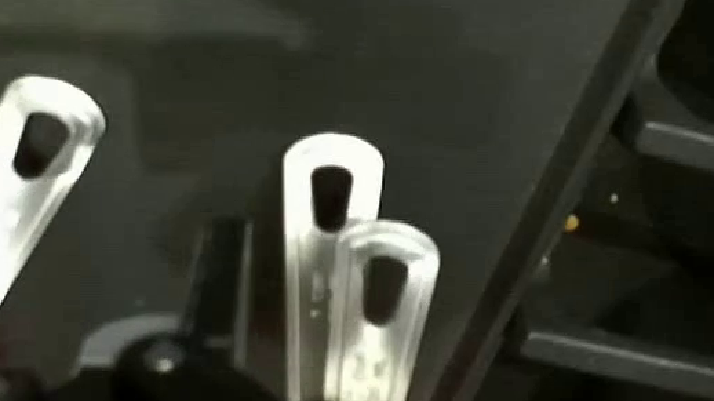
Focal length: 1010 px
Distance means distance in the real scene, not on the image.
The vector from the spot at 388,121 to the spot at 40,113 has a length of 7.2 centimeters.
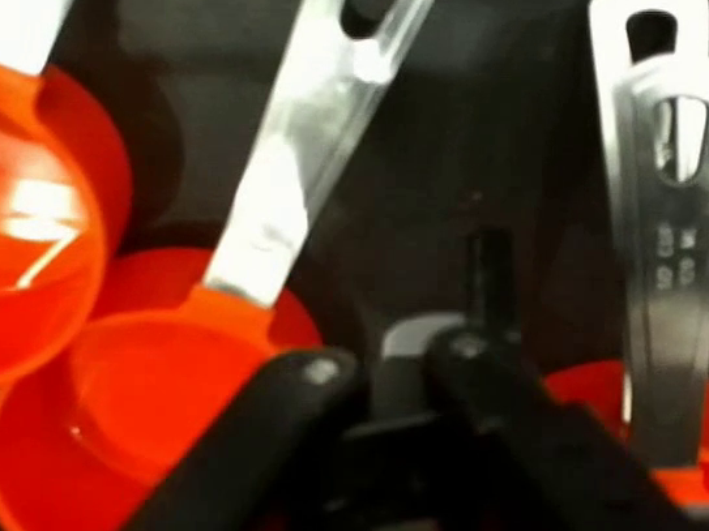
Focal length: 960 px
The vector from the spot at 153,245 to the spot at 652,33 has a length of 10.9 centimeters.
